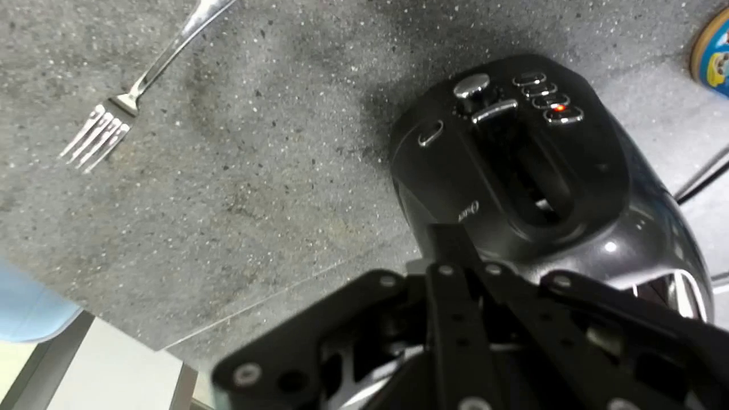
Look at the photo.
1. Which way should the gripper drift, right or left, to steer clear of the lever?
Left.
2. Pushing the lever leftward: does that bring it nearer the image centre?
Yes.
